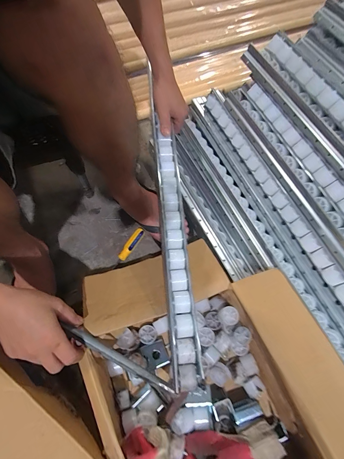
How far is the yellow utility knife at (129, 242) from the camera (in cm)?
58.0
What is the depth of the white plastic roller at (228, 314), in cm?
47.9
